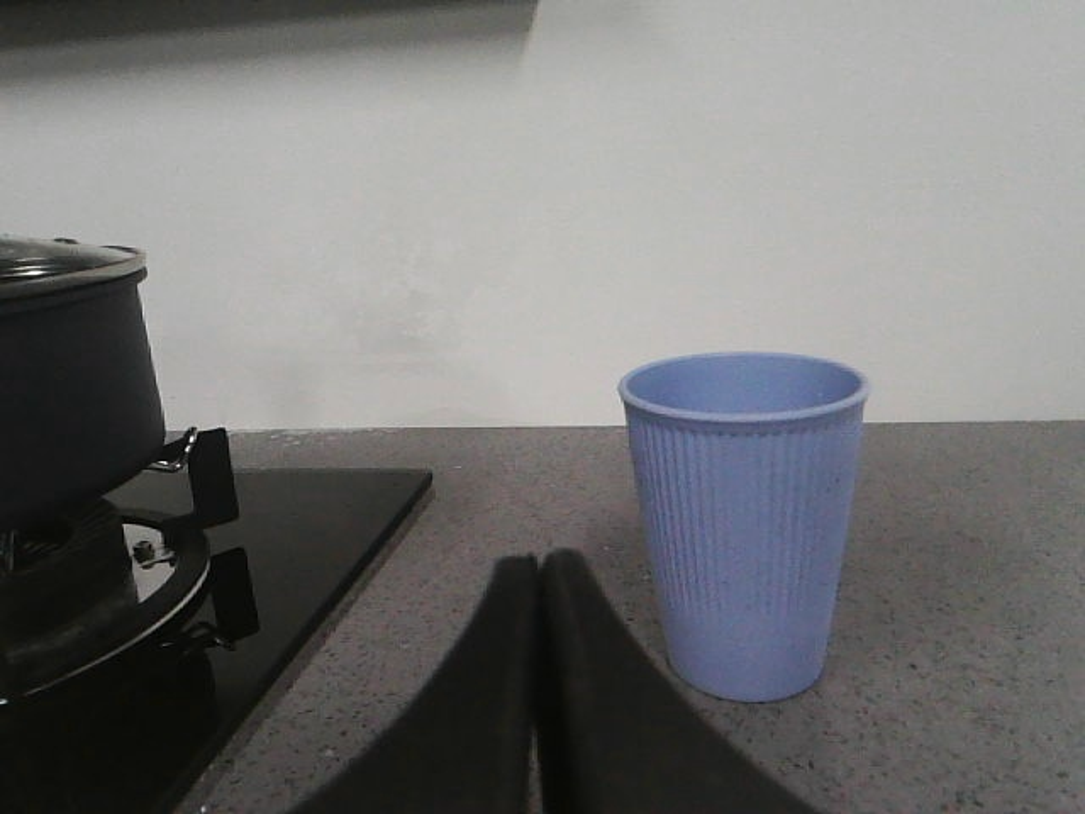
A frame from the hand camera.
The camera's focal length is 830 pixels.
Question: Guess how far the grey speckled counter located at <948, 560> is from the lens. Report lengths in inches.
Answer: 14.7

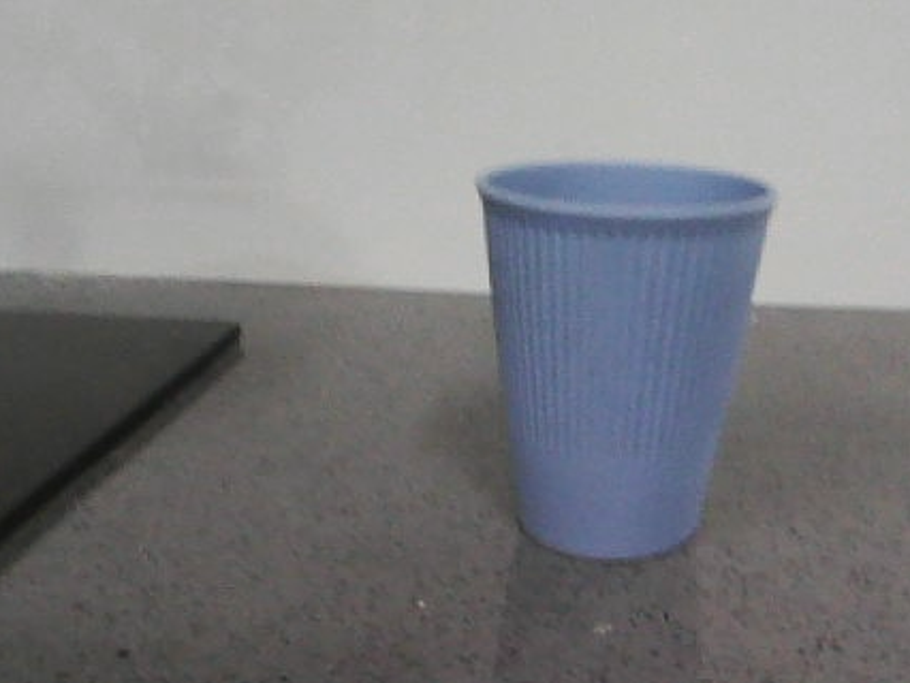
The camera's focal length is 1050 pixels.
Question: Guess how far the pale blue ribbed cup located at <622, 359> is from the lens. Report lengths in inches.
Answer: 10.7

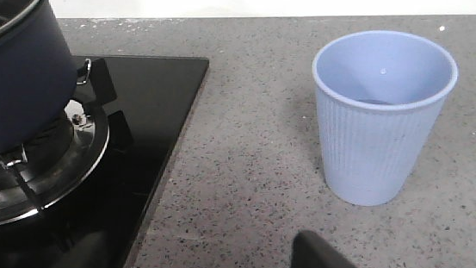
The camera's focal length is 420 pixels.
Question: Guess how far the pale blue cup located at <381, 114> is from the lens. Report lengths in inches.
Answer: 9.2

